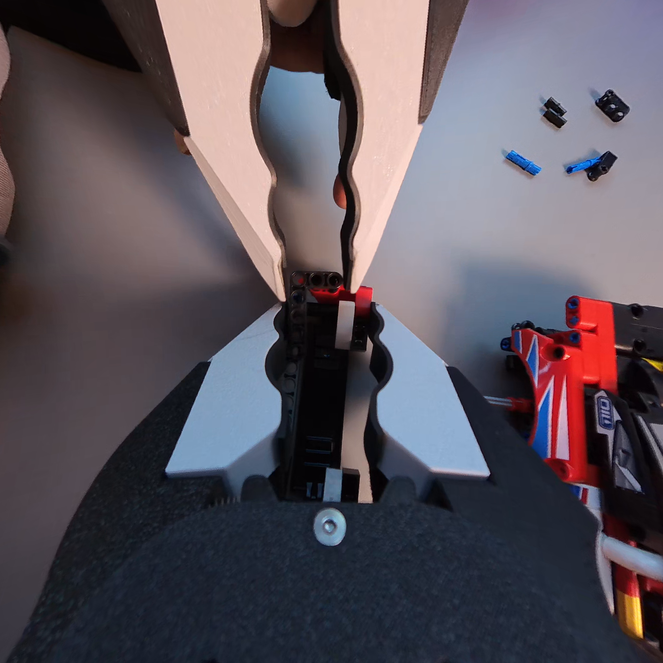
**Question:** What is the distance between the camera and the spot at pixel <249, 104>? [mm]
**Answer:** Somewhere near 79 millimetres.

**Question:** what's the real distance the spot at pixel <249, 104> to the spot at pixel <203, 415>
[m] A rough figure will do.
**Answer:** Looks like 0.09 metres.

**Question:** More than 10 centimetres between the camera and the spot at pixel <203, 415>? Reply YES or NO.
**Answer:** NO

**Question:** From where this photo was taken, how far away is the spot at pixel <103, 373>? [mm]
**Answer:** Somewhere near 140 millimetres.

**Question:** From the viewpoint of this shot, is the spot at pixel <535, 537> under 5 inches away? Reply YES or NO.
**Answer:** YES

